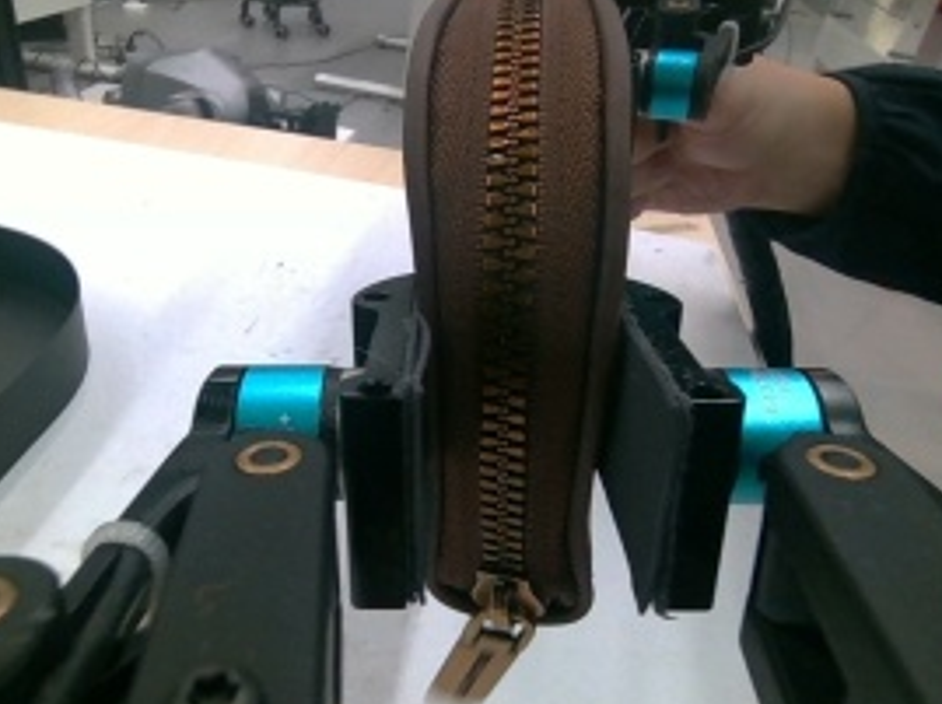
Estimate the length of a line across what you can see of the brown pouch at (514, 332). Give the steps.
Physical size ≈ 2.2 cm
Opposite edges: (433, 330), (615, 336)
Apparent size = √((615 - 433)² + (336 - 330)²) = 182 px
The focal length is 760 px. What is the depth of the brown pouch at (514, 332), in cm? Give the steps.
Distance from the camera = focal length × physical size / apparent size = 760 × 2.2 / 182 = 9.2 cm
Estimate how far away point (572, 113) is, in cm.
8.8
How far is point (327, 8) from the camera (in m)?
3.61
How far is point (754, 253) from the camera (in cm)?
37.1
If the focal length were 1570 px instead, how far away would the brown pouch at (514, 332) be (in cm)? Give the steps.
Distance from the camera = focal length × physical size / apparent size = 1570 × 2.2 / 182 = 19.0 cm
